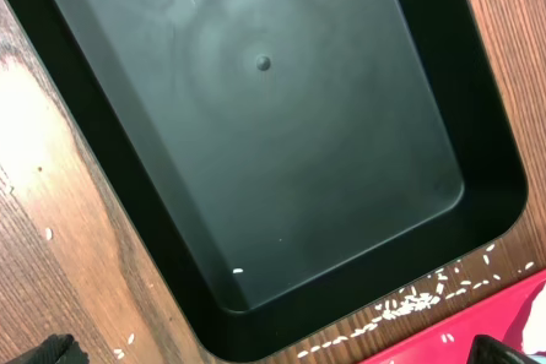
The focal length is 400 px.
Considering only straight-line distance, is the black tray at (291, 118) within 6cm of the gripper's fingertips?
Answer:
no
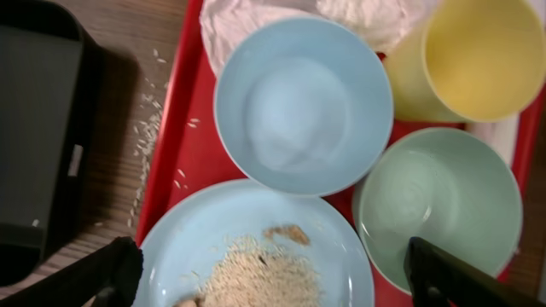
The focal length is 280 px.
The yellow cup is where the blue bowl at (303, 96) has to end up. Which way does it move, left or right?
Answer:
right
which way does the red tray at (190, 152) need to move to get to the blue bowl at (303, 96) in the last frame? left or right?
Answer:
right
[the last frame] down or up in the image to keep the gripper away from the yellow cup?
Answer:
down
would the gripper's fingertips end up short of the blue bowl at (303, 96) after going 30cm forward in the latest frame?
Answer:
no
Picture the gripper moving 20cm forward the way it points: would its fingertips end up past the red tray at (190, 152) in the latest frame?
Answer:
yes
